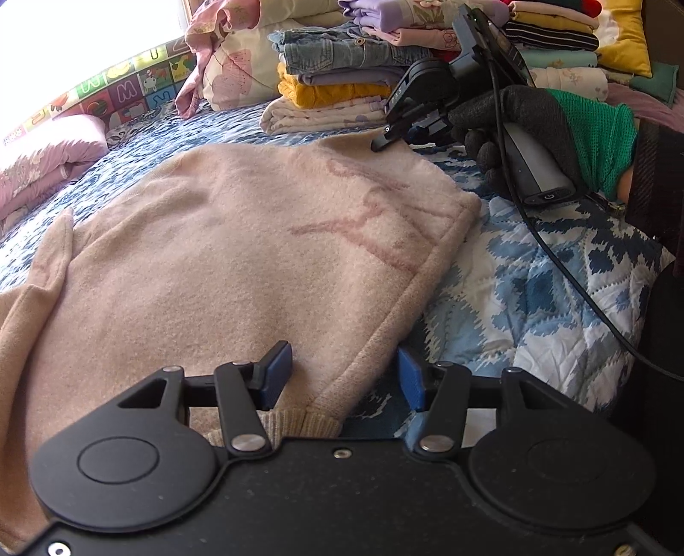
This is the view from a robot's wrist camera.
- pixel column 184, row 356 distance from viewpoint: 6.2 in.
- nearer item, pixel column 287, row 262 vs pixel column 427, row 496: Pixel column 427, row 496.
- farther target (pixel column 194, row 63, pixel column 580, row 264): Pixel column 194, row 63.
- depth to pixel column 303, row 107: 17.1 in.
